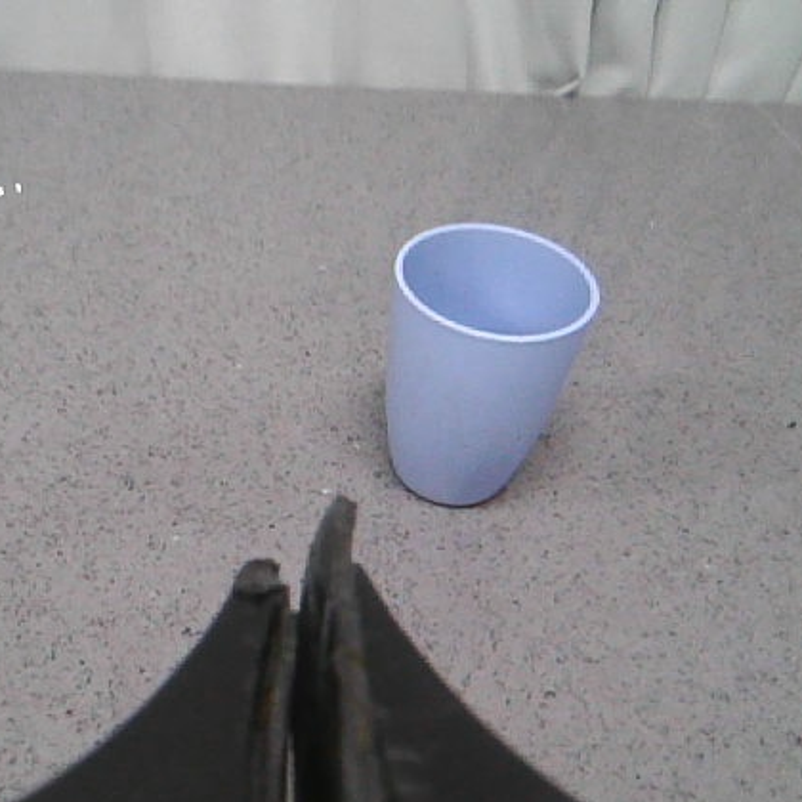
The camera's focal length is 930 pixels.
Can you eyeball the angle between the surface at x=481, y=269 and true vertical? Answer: Approx. 10°
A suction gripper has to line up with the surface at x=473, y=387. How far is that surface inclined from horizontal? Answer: Approx. 84°
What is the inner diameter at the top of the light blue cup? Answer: Approx. 73 millimeters
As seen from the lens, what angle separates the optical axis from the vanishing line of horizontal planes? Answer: Approx. 41°
